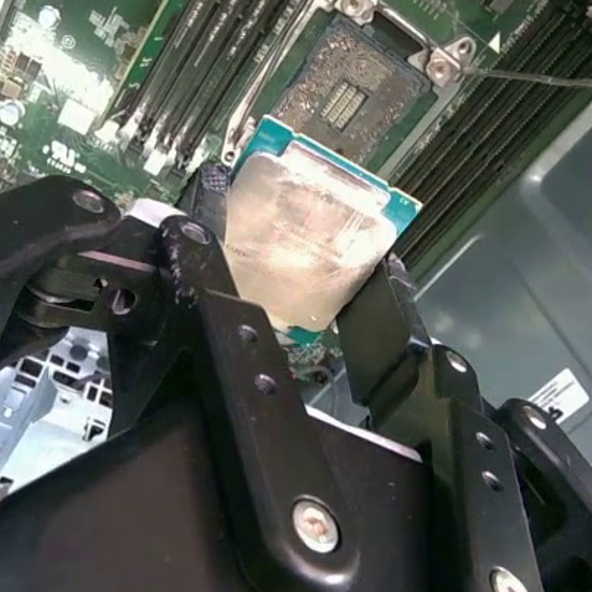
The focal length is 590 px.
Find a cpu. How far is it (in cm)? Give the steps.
Pixel: (310, 243)
Opposite edges: (231, 171), (365, 281)
Size in the image = √((365 − 231)² + (281 − 171)²) = 173 px
True size ≈ 4.4 cm
Depth = focal length × true size ÷ size in the image = 590 × 4.4 ÷ 173 = 15.0 cm
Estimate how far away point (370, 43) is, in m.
0.235
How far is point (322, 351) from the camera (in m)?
0.332
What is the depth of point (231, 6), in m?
0.229
